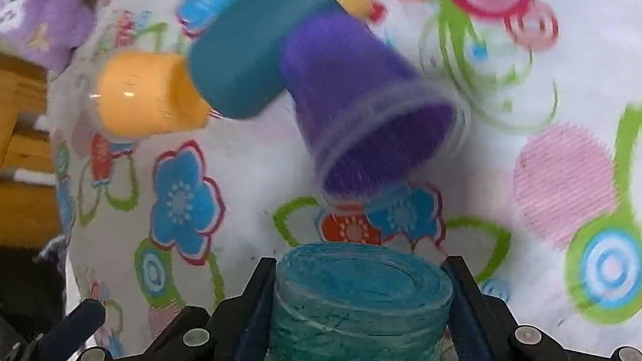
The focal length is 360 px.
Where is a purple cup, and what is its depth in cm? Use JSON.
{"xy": [371, 120], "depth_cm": 12.3}
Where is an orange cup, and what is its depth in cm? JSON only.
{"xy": [145, 94], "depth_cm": 20.6}
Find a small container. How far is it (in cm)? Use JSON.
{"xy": [234, 59], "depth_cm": 18.5}
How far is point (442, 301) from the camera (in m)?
0.09
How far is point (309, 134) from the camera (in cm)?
14.2
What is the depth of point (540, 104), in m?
0.17
